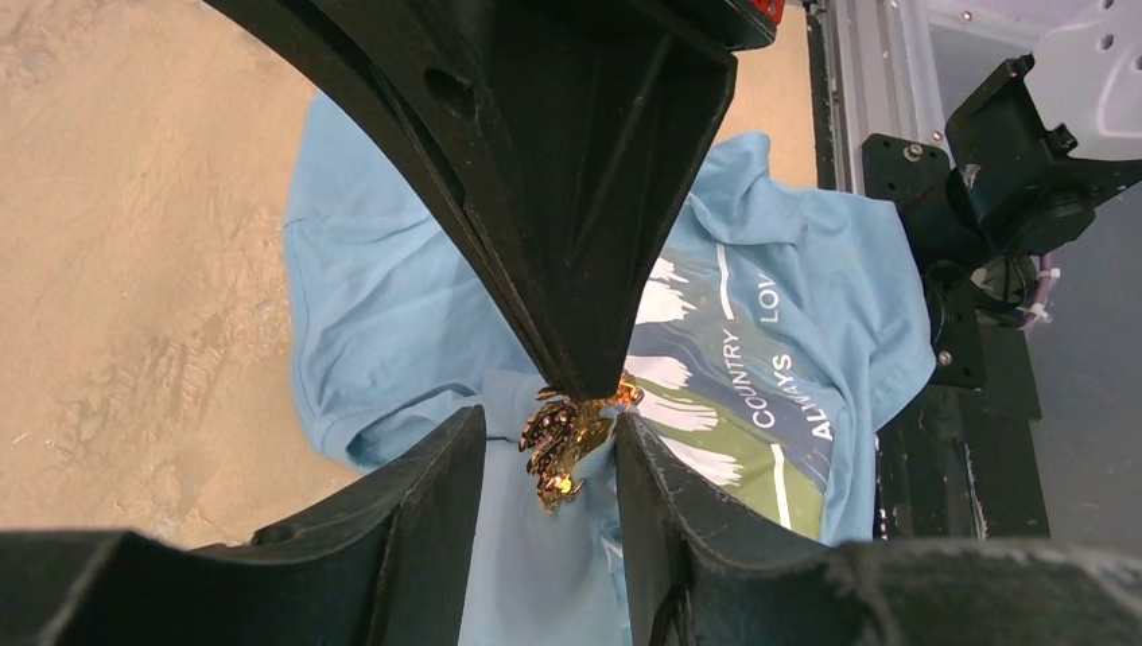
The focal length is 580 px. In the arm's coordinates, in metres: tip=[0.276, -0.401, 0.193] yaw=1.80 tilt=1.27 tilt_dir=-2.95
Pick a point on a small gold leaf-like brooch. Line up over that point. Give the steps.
Small gold leaf-like brooch: pixel (568, 427)
Going straight down, the gripper lands at: (549, 421)
Offset right in the picture: about 0.004 m
Offset up in the picture: about -0.005 m
Picture right, in the arm's axes = (cos(yaw), sin(yaw)) = (cos(1.80), sin(1.80)) = (-0.227, 0.974)
Picture up, in the arm's axes = (-sin(yaw), cos(yaw)) = (-0.974, -0.227)
Move = offset right * picture right + offset up * picture up = 0.004 * (-0.227, 0.974) + (-0.005) * (-0.974, -0.227) = (0.004, 0.005) m
New position = tip + move = (0.276, -0.401) + (0.004, 0.005) = (0.280, -0.396) m
Distance to move = sqrt(0.004^2 + 0.005^2) = 0.006 m
Lined up before the move (within 0.02 m)? 0.006 < 0.02, so yes
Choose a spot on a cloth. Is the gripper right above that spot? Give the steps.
Cloth: pixel (779, 360)
Going straight down, the gripper lands at: (549, 421)
Offset right in the picture: about 0.158 m
Offset up in the picture: about 0.091 m
Picture right, in the arm's axes = (cos(yaw), sin(yaw)) = (cos(1.80), sin(1.80)) = (-0.227, 0.974)
Picture up, in the arm's axes = (-sin(yaw), cos(yaw)) = (-0.974, -0.227)
Move = offset right * picture right + offset up * picture up = 0.158 * (-0.227, 0.974) + 0.091 * (-0.974, -0.227) = (-0.124, 0.133) m
New position = tip + move = (0.276, -0.401) + (-0.124, 0.133) = (0.152, -0.268) m
Distance to move = sqrt((-0.124)^2 + 0.133^2) = 0.182 m
Lined up (within 0.02 m)? 0.182 >= 0.02, so no
